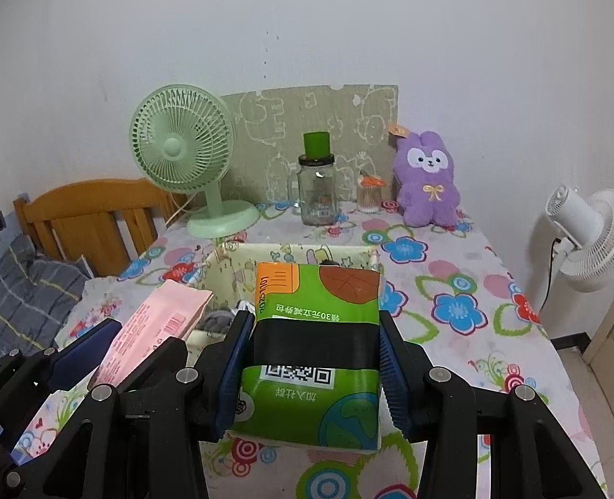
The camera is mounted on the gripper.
In terms of distance to the camera, between the plush rabbit at (431, 183) and the point at (255, 361) the larger belongs to the plush rabbit at (431, 183).
In terms of distance to the camera, between the flowered cloth at (459, 299) and the point at (357, 401) the larger belongs to the flowered cloth at (459, 299).
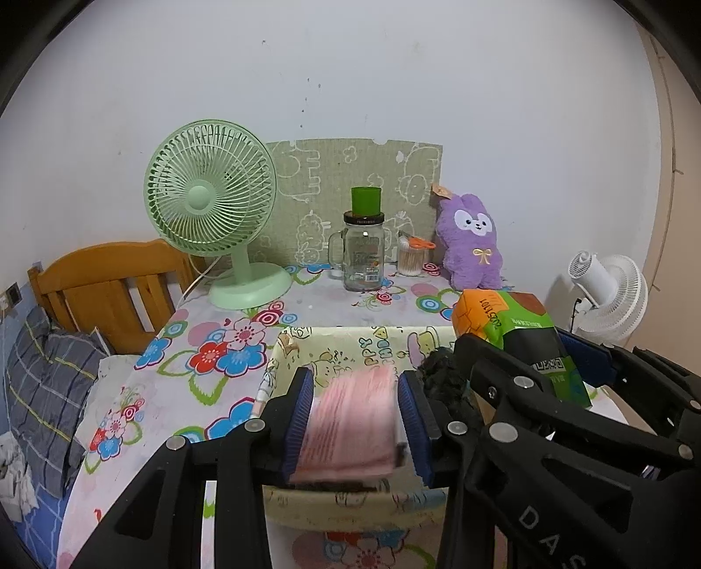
In terms of distance to the camera, between the cotton-swab pot at (412, 258) and the pink tissue pack at (351, 425) the larger belongs to the cotton-swab pot.
In terms of distance to the camera, between the cream cartoon-print fabric basket at (351, 346) and the green desk fan at (210, 201) the larger belongs to the green desk fan.
